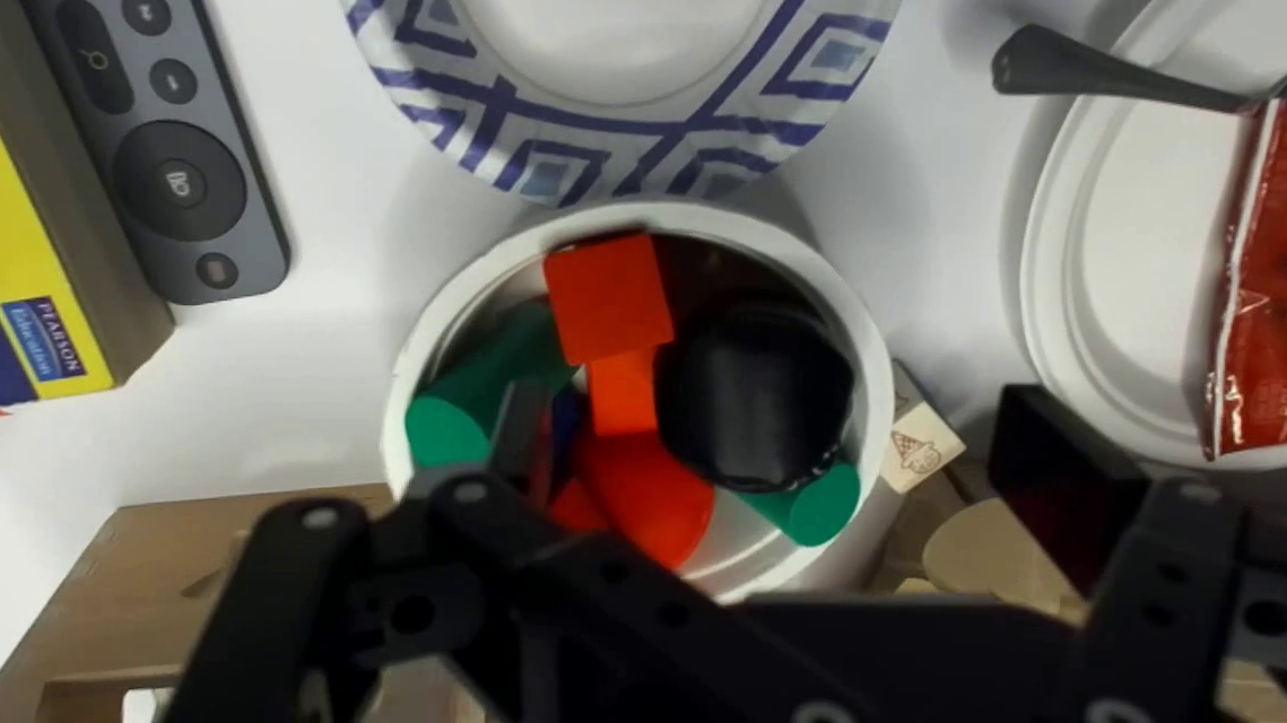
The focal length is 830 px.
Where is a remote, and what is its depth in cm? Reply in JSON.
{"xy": [150, 102], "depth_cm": 24.4}
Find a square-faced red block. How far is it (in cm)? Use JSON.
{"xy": [608, 298], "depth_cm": 21.6}
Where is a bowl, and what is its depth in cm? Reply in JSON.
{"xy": [427, 332], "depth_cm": 23.0}
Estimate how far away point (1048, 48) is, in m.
0.233
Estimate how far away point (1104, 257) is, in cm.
29.9
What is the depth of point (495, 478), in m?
0.118
